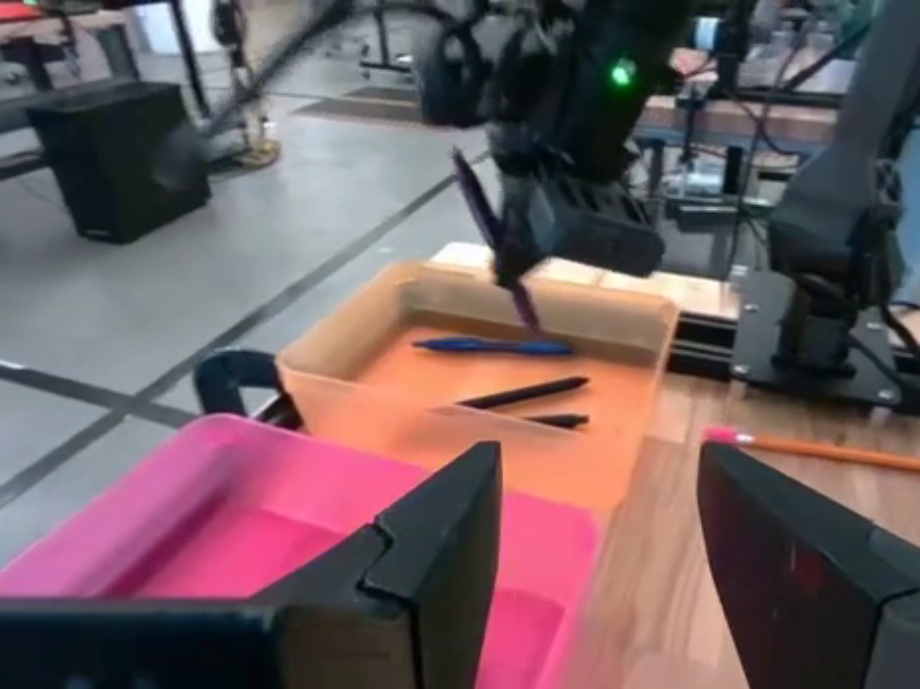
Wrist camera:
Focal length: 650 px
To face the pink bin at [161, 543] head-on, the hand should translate 24 cm to the left and 17 cm down.
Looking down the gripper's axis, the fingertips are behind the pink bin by 22 cm.
